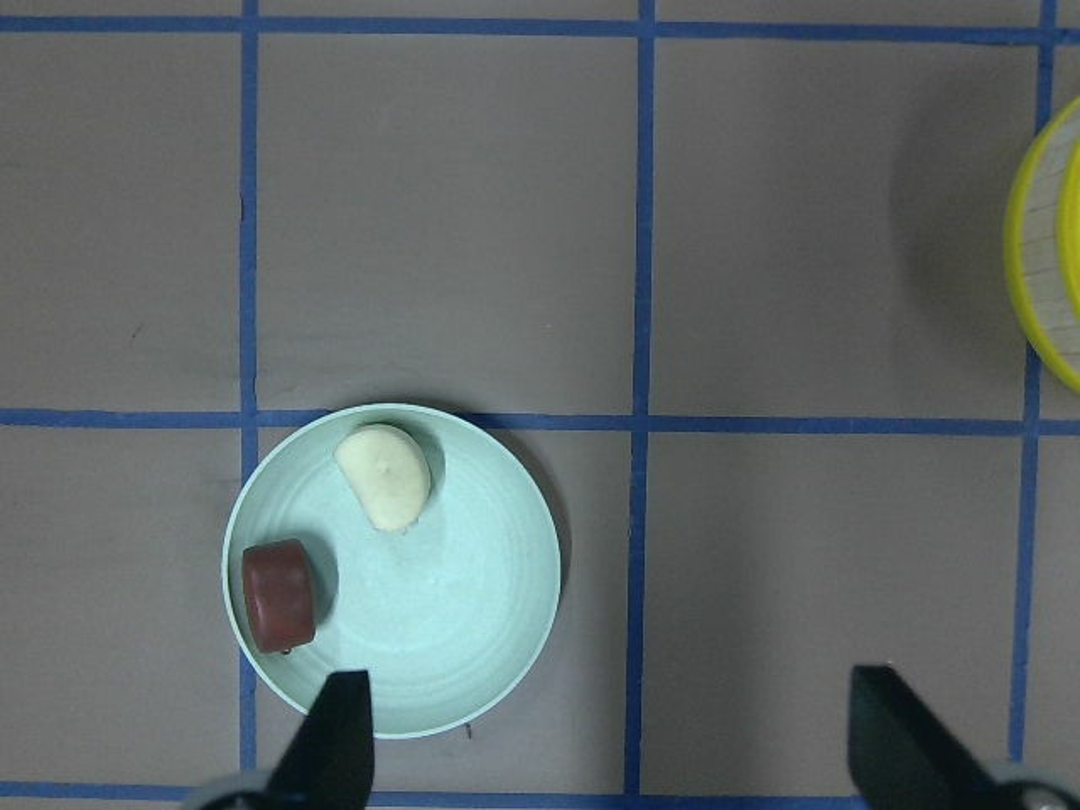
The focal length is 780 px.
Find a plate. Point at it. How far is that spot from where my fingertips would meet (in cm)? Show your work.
Where the fingertips would meet: at (604, 687), depth: about 16.0 cm
Plate: at (441, 606), depth: about 48.3 cm
Ahead = object depth - fingertip depth = 48.3 - 16.0 = 32.3 cm
Right of the fingertips: about -7.7 cm
Down from the fingertips: about 6.7 cm
Straight-line distance = sqrt(ahead^2 + right^2 + down^2) = sqrt(32.3^2 + (-7.7)^2 + 6.7^2) = 33.9 cm
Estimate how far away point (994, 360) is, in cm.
48.1
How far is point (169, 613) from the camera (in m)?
0.488
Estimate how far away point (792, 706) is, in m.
0.489
